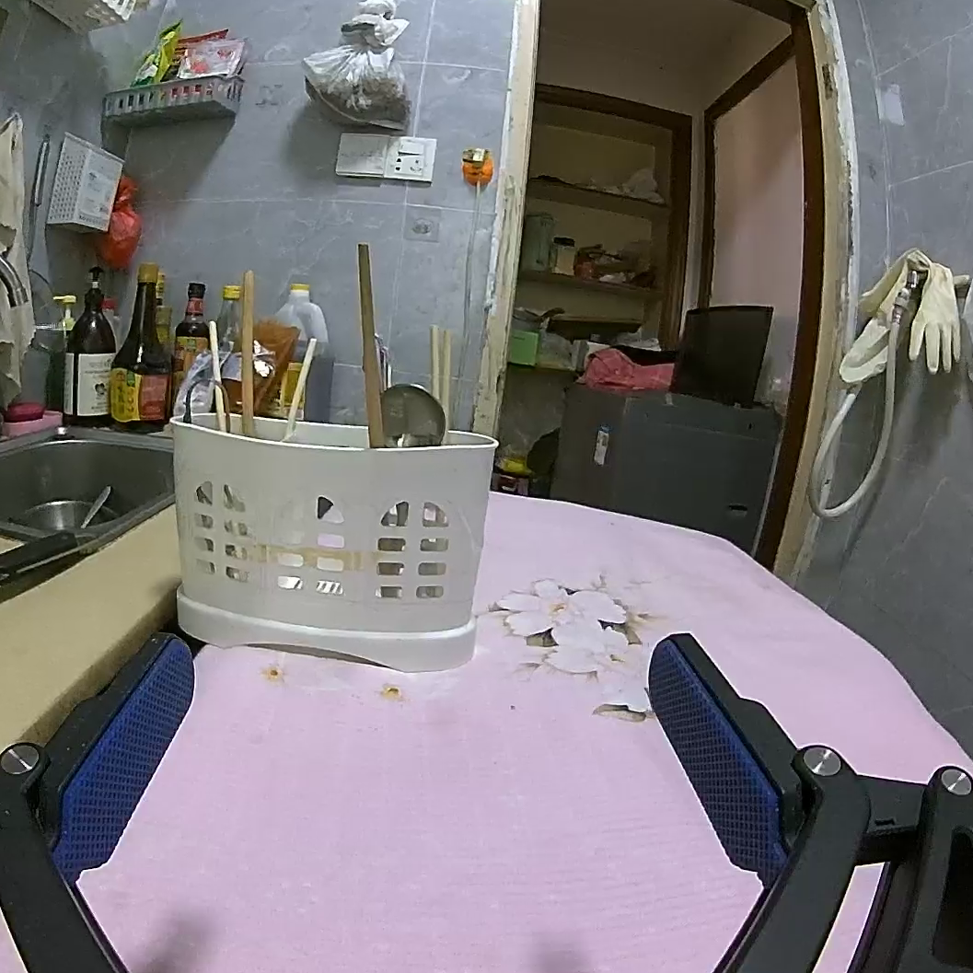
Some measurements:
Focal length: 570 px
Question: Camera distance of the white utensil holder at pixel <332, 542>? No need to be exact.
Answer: Close to 29 centimeters.

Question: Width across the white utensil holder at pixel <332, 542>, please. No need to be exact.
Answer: Looks like 18 centimeters.

